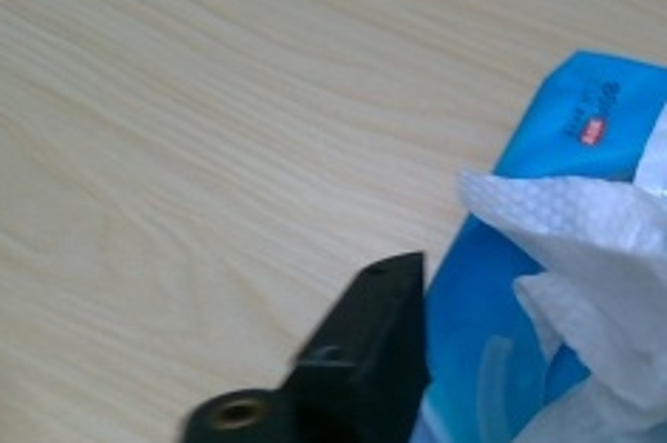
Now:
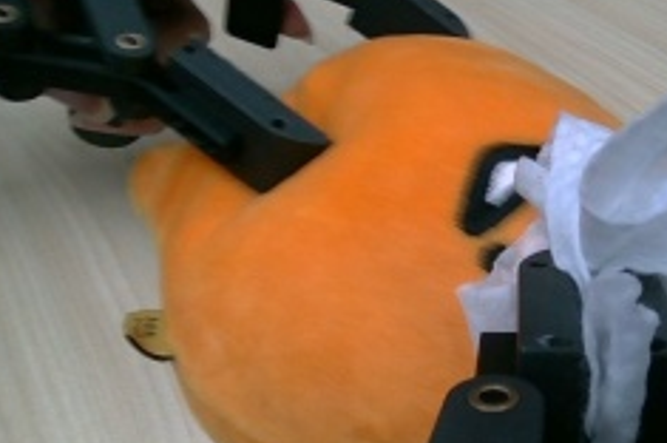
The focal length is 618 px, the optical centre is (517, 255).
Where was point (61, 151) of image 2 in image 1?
out of view
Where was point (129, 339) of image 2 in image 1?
out of view
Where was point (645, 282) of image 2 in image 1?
out of view
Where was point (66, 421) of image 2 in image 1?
out of view
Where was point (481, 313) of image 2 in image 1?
out of view
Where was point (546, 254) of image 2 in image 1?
out of view
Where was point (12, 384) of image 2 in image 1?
out of view
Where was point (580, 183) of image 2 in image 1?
out of view
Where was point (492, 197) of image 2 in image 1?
out of view
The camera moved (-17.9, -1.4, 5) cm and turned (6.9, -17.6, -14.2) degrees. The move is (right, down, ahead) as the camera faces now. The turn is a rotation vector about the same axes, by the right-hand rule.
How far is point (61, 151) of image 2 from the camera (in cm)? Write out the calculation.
Match in image 1: out of view, so can't triangulate
Estimated depth ≈ 27.2 cm
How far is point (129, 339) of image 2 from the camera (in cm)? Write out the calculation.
Match in image 1: out of view, so can't triangulate
Estimated depth ≈ 20.5 cm
